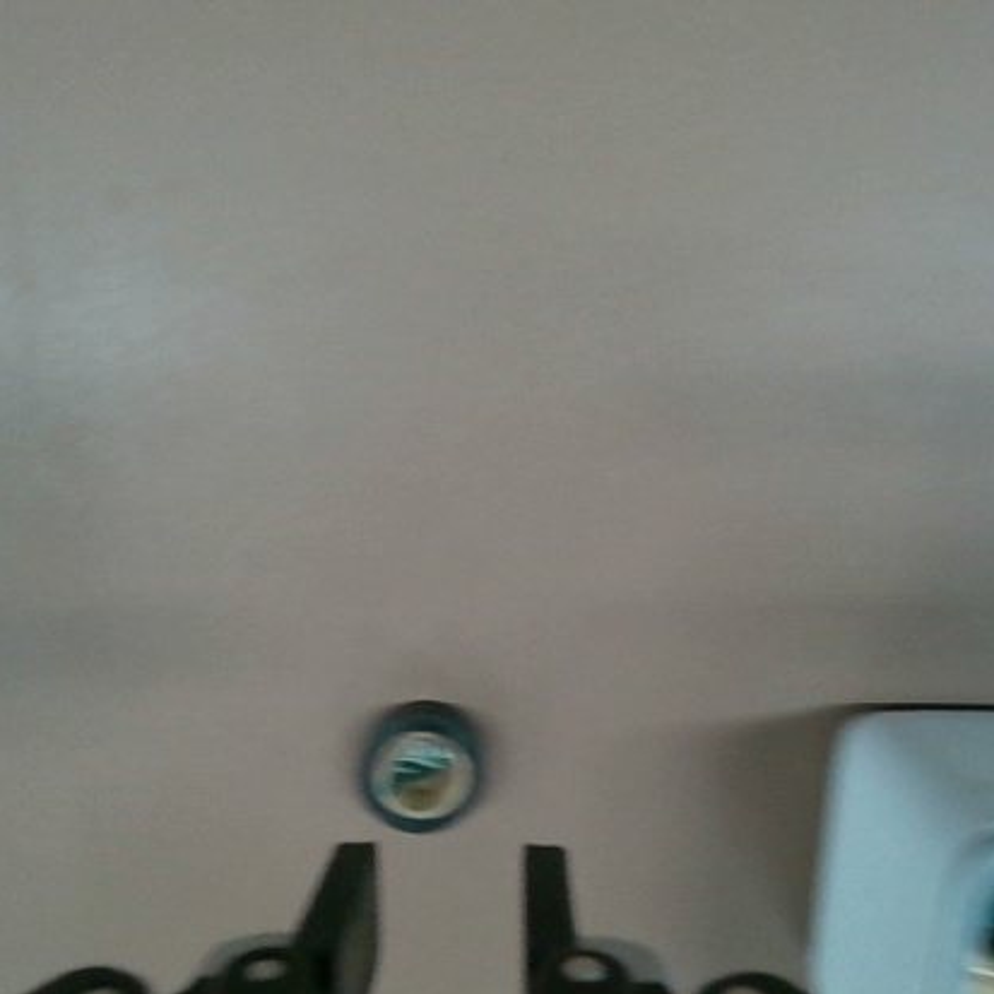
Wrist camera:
The gap from the gripper tips to the black tape roll located at 424,766 is around 21.8 centimetres.
